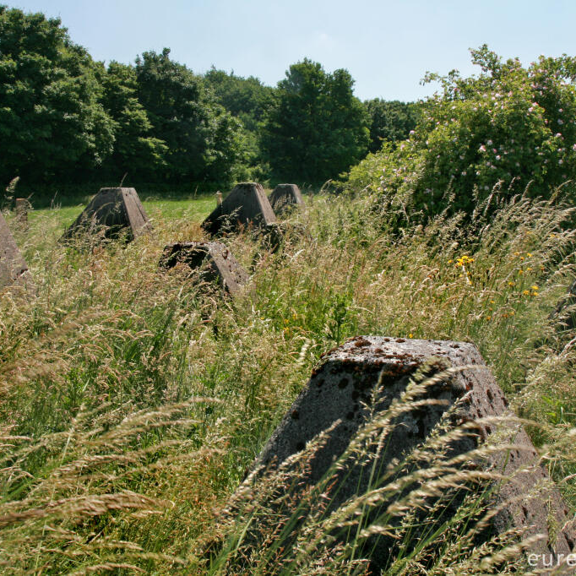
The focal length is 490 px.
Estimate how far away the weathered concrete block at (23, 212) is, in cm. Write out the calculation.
Opposite edges: (22, 198), (22, 223)
Actual size ≈ 35.9 cm
Apparent size = 223 - 198 = 25 px
Distance from the camera = focal length × actual size / apparent size = 490 × 35.9 / 25 = 703.6 cm
